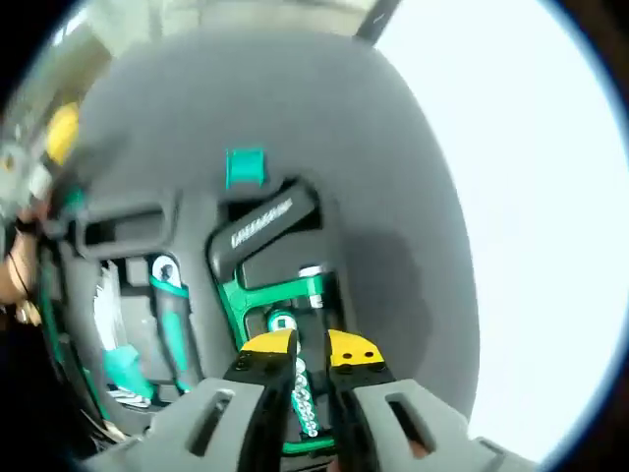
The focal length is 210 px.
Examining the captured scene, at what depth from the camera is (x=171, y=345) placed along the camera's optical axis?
111 mm

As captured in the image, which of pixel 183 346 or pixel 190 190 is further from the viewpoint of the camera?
pixel 190 190

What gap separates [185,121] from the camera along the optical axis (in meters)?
0.183

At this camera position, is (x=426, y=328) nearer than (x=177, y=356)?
No

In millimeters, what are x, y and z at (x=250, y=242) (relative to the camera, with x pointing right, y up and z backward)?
(-44, -5, -146)

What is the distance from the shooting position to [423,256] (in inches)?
8.46

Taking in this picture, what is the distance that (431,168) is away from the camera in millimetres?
265

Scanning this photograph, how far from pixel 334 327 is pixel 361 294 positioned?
4.9cm

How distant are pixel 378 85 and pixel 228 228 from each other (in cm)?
35.8

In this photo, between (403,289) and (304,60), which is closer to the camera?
(403,289)

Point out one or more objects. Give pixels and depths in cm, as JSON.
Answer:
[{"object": "green socket rail", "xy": [303, 398], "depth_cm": 12.5}, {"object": "dark gray table mat", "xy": [393, 147], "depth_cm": 24.9}, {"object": "thick black handle", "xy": [263, 231], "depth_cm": 15.0}, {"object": "teal-handled wrench", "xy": [169, 305], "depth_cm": 11.9}, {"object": "open black toolbox", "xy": [197, 211], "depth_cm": 14.0}]

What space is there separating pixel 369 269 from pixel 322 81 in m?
0.277

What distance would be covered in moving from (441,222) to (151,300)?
0.326 meters

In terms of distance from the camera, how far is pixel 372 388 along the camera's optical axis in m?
0.052

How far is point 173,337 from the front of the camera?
113 mm

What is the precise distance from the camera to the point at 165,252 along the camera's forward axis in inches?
5.05

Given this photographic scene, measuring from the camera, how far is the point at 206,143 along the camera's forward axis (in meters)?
0.186

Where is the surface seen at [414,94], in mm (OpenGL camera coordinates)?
(216, 297, -324)
